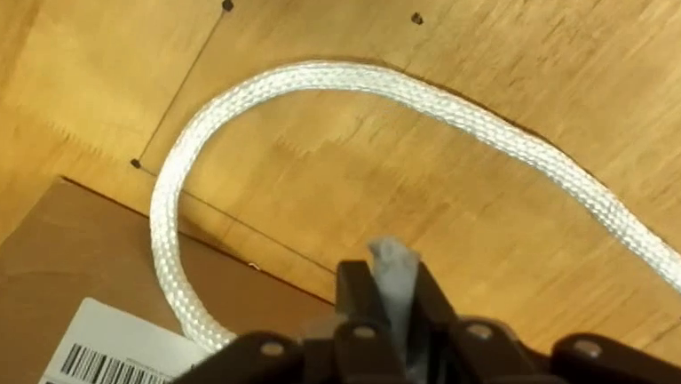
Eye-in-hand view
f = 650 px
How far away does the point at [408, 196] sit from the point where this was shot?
Its depth is about 0.35 m.
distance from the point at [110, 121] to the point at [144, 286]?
~0.09 m
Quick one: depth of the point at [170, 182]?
Close to 0.33 m.
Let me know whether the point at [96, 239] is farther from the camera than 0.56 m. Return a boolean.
False
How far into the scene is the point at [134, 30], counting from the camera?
Maybe 0.31 m.
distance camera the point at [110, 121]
0.34 m or so.
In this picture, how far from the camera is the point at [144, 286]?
0.32 m or so.
